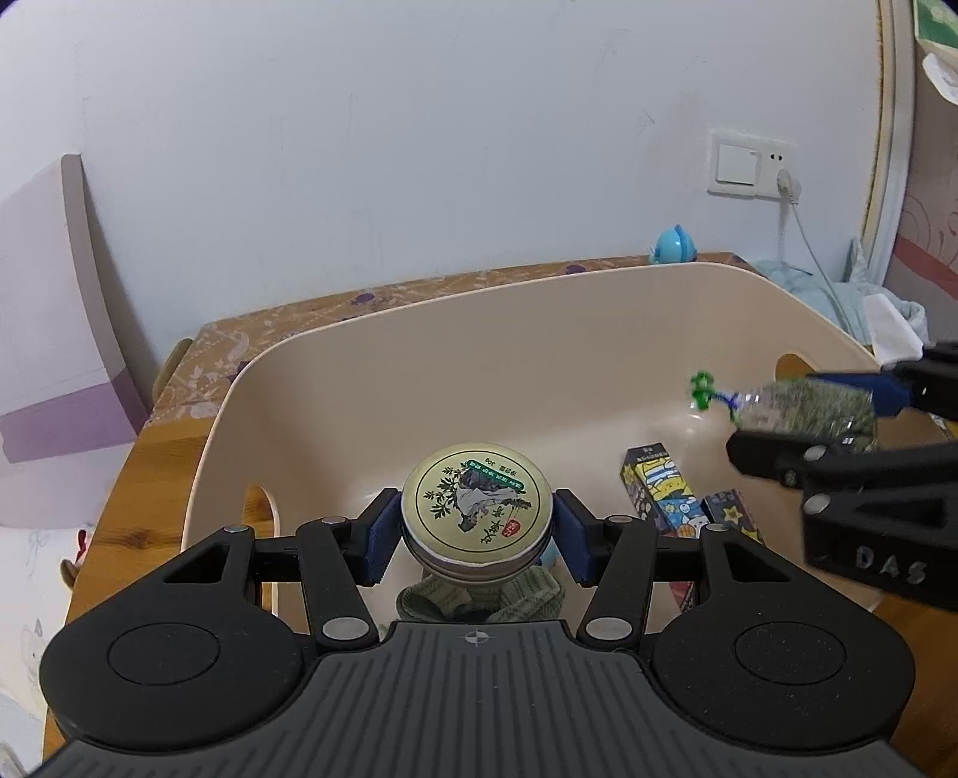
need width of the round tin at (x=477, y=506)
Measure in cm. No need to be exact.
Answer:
~4 centimeters
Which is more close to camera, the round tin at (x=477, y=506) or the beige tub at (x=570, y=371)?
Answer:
The round tin
